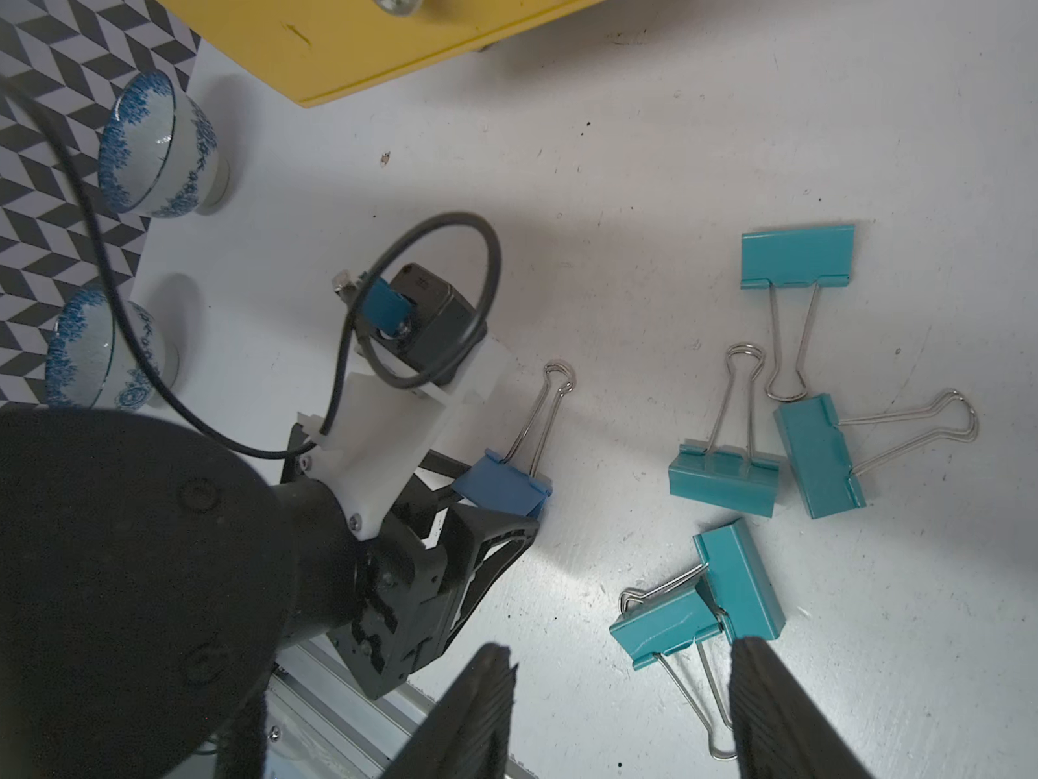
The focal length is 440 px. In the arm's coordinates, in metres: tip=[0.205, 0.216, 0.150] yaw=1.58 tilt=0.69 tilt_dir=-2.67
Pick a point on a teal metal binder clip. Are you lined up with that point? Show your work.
Teal metal binder clip: at (719, 598)
Where the gripper would land if lowered vertically: (681, 548)
Offset right in the image ≈ 0.018 m
Offset up in the image ≈ -0.018 m
Image right, in the arm's axes = (cos(yaw), sin(yaw)) = (cos(1.58), sin(1.58)) = (-0.009, 1.000)
Image up, in the arm's axes = (-sin(yaw), cos(yaw)) = (-1.000, -0.009)
Move = offset right × image right + offset up × image up = 0.018 × (-0.009, 1.000) + (-0.018) × (-1.000, -0.009) = (0.018, 0.018) m
Target = tip + move = (0.205, 0.216) + (0.018, 0.018) = (0.223, 0.234) m
Distance to move = √(0.018² + 0.018²) = 0.025 m
Lined up (within 0.02 m)? 0.025 ≥ 0.02, so no
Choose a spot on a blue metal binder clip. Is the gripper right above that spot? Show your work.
Blue metal binder clip: at (727, 477)
Where the gripper would land if lowered vertically: (681, 548)
Offset right in the image ≈ 0.024 m
Offset up in the image ≈ 0.034 m
Image right, in the arm's axes = (cos(yaw), sin(yaw)) = (cos(1.58), sin(1.58)) = (-0.009, 1.000)
Image up, in the arm's axes = (-sin(yaw), cos(yaw)) = (-1.000, -0.009)
Move = offset right × image right + offset up × image up = 0.024 × (-0.009, 1.000) + 0.034 × (-1.000, -0.009) = (-0.034, 0.024) m
Target = tip + move = (0.205, 0.216) + (-0.034, 0.024) = (0.171, 0.240) m
Distance to move = √((-0.034)² + 0.024²) = 0.042 m
Lined up (within 0.02 m)? 0.042 ≥ 0.02, so no
